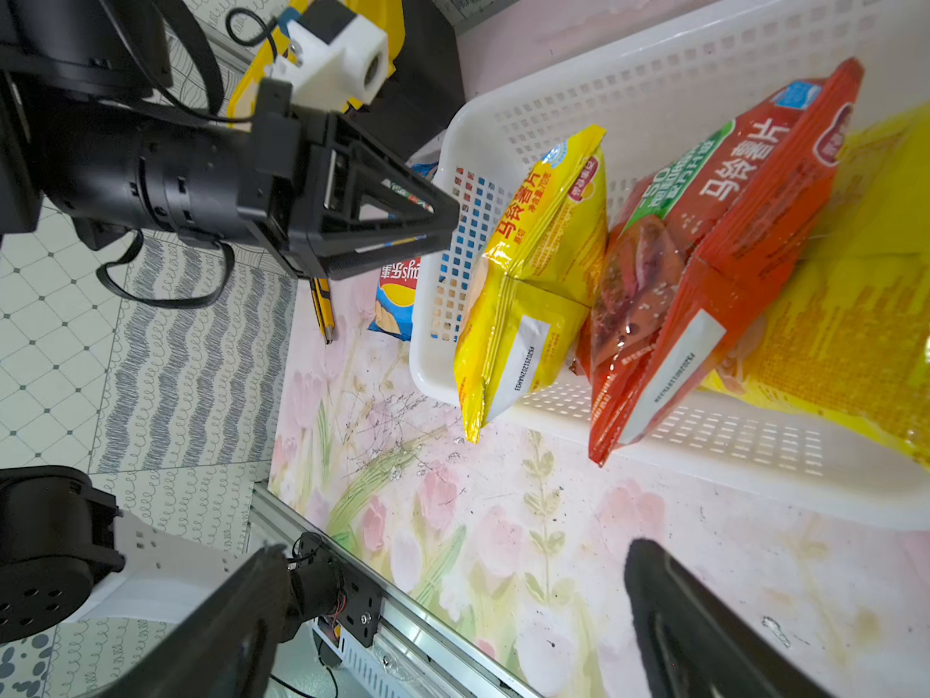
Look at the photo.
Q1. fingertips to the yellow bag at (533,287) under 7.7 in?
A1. Yes.

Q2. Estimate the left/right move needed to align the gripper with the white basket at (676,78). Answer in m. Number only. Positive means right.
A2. 0.158

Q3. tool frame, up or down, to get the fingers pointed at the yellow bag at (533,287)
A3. up

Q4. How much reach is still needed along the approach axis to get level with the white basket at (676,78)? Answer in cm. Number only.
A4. 26.6

